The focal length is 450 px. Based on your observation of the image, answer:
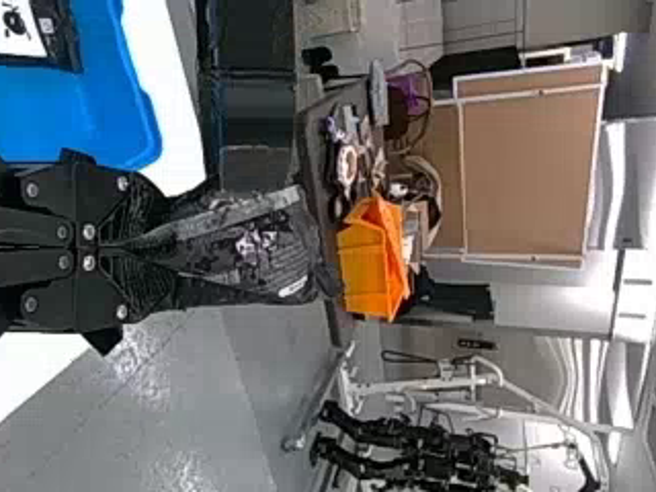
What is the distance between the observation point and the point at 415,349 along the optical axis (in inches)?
204.65

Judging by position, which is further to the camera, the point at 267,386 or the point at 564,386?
the point at 564,386

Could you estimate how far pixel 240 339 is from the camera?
2249 millimetres

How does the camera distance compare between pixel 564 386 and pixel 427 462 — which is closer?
pixel 427 462

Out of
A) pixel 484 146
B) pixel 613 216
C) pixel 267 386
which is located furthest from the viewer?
pixel 613 216

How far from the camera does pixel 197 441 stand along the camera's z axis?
6.447 feet

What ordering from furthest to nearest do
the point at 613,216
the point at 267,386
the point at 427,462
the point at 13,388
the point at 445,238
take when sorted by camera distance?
the point at 613,216
the point at 445,238
the point at 427,462
the point at 267,386
the point at 13,388

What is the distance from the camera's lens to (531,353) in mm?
4955

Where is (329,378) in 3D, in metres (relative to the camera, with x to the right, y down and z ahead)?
(0.004, 0.945, 3.186)

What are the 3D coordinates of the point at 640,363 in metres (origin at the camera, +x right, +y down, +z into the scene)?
(3.184, 1.204, 4.597)

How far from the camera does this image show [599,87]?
108.45 inches

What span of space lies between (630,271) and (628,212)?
54.5 cm

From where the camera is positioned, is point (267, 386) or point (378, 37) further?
point (378, 37)

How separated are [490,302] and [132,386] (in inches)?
164.78

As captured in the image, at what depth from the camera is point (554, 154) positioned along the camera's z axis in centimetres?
298.3

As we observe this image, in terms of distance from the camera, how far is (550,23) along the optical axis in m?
5.01

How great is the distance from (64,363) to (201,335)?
1.51m

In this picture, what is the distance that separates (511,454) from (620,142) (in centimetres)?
266.5

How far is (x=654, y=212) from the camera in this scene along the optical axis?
3782 mm

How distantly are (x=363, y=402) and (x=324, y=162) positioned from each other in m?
3.12

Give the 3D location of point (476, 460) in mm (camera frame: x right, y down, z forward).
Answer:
(879, 1273, 2656)

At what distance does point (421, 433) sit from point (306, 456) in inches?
32.14

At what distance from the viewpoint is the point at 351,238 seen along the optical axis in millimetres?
1336
